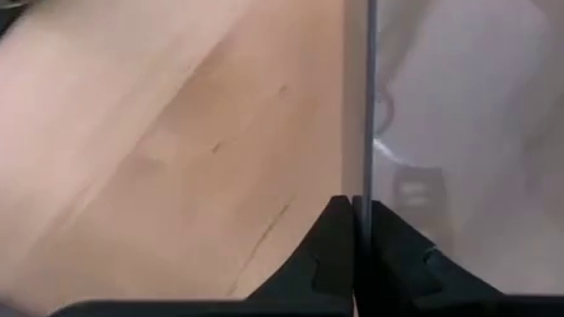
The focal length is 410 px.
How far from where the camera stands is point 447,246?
19.3cm

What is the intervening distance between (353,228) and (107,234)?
11.8 cm

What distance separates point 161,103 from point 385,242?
11.4 centimetres

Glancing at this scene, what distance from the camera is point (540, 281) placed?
0.201 metres

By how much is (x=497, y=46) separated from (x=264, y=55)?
10.9 cm

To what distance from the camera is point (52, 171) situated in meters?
0.160

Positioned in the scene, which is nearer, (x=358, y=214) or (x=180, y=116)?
(x=358, y=214)

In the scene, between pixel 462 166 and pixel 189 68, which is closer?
pixel 189 68

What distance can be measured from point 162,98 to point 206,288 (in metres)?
0.080

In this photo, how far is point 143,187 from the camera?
16.7cm

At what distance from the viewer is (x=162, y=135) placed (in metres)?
0.165

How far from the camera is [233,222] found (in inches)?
6.93

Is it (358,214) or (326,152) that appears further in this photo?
(326,152)

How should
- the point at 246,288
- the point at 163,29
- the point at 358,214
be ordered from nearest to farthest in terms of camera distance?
the point at 358,214
the point at 163,29
the point at 246,288

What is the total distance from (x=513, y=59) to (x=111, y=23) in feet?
0.572

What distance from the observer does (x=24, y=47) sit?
5.93 inches

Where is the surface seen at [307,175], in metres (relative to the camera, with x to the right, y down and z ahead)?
(0.012, 0.007, 0.179)

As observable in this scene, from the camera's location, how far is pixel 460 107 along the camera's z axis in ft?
0.604

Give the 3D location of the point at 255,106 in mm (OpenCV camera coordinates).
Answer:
(-10, -21, 170)

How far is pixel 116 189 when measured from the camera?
16.5 centimetres

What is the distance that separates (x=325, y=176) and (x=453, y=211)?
66 millimetres

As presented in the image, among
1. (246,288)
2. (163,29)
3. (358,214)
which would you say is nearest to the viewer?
(358,214)

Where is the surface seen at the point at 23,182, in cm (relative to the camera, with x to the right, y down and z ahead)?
(-9.4, 0.9, 15.9)
